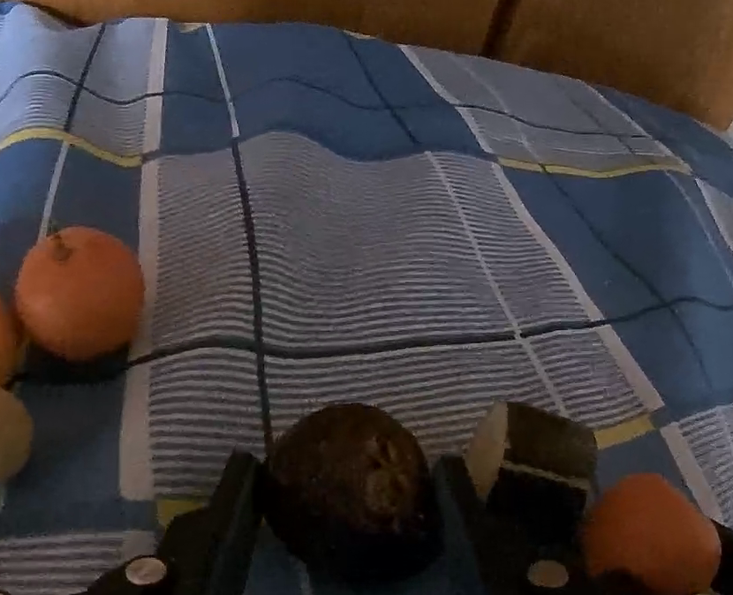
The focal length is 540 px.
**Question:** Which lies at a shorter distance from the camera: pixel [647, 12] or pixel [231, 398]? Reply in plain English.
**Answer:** From the camera's viewpoint, the closer of pixel [647, 12] and pixel [231, 398] is pixel [231, 398].

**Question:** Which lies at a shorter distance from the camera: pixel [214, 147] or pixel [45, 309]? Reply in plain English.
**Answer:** From the camera's viewpoint, the closer of pixel [214, 147] and pixel [45, 309] is pixel [45, 309].

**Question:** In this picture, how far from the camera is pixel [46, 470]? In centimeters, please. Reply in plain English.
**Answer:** In camera coordinates, pixel [46, 470] has a depth of 11.6 centimetres.

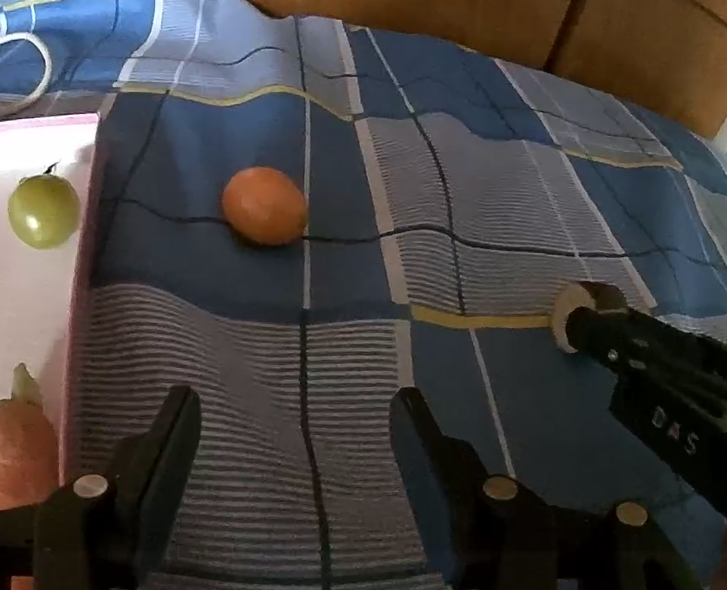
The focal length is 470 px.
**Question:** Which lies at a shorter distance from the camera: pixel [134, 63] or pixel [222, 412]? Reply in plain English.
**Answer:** From the camera's viewpoint, the closer of pixel [134, 63] and pixel [222, 412] is pixel [222, 412].

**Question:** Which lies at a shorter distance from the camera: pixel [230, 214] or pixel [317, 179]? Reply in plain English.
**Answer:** From the camera's viewpoint, the closer of pixel [230, 214] and pixel [317, 179] is pixel [230, 214].

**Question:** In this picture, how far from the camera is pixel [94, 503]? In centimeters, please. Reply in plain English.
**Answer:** In camera coordinates, pixel [94, 503] has a depth of 6.6 centimetres.

